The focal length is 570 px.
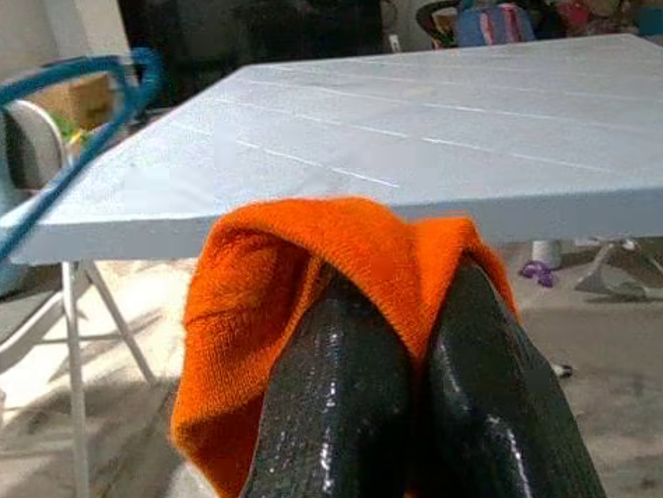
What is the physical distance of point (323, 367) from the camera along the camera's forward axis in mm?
62

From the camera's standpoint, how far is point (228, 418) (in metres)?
0.086

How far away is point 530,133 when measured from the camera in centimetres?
53.9

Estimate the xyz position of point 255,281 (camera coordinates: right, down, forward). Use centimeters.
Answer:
(-1.1, 0.5, 8.4)

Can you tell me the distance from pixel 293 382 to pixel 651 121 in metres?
0.577

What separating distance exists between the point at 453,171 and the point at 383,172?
0.197 ft

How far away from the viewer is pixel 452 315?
67mm

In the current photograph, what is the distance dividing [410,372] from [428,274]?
14 mm

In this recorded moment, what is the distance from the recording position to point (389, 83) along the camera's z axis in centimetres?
81.6

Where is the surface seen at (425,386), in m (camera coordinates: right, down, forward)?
(0.011, 0.016, 0.065)

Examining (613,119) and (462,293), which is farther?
(613,119)

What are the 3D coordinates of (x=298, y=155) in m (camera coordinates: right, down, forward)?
(-0.033, -0.092, 0.563)

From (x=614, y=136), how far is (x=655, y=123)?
0.054 m

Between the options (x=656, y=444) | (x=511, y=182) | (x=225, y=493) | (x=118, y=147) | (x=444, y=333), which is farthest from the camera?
(x=656, y=444)

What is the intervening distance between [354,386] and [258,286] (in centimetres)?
2.9

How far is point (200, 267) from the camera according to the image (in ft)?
0.298

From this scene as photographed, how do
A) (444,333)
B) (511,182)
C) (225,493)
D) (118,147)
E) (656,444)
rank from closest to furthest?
1. (444,333)
2. (225,493)
3. (511,182)
4. (118,147)
5. (656,444)

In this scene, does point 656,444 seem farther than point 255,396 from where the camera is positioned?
Yes

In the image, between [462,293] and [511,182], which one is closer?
[462,293]

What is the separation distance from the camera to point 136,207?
1.608 feet

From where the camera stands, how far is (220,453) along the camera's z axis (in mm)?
89

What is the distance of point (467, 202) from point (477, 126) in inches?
7.20

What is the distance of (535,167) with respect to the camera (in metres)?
0.466
